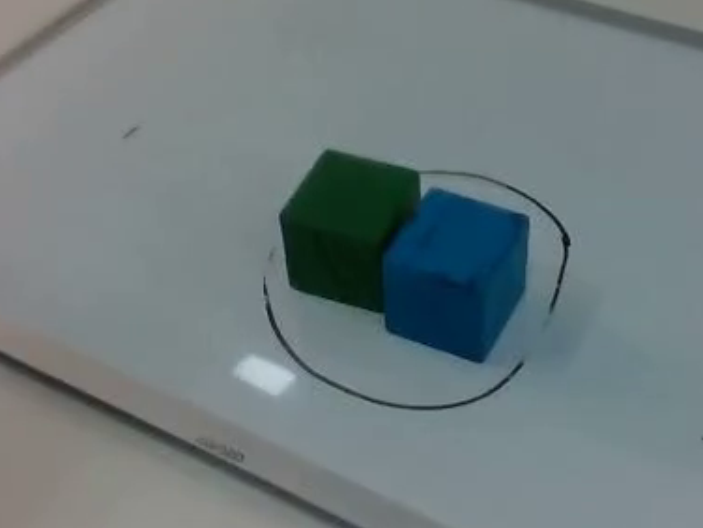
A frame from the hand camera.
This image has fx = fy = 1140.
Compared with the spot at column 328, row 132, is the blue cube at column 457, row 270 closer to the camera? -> yes
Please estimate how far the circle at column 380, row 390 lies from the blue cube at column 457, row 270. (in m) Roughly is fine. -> about 0.06 meters
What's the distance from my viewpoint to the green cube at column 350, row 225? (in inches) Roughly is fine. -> about 19 inches
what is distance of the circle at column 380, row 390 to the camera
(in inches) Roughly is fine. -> about 19 inches
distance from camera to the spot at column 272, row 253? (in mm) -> about 556 millimeters
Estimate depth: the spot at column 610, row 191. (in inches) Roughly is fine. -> about 23 inches
